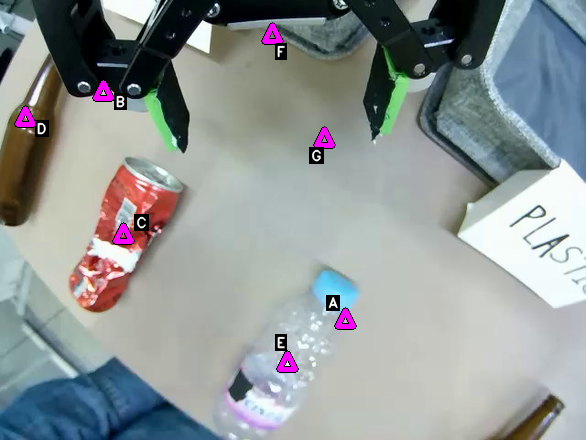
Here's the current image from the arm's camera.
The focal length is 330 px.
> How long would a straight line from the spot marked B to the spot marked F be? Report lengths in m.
About 0.168 m
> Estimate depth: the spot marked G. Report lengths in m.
About 0.248 m
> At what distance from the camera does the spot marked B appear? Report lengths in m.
About 0.267 m
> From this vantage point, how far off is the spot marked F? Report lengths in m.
About 0.242 m
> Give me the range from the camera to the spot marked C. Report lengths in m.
About 0.229 m
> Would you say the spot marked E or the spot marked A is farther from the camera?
The spot marked A
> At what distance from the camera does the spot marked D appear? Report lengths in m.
About 0.235 m
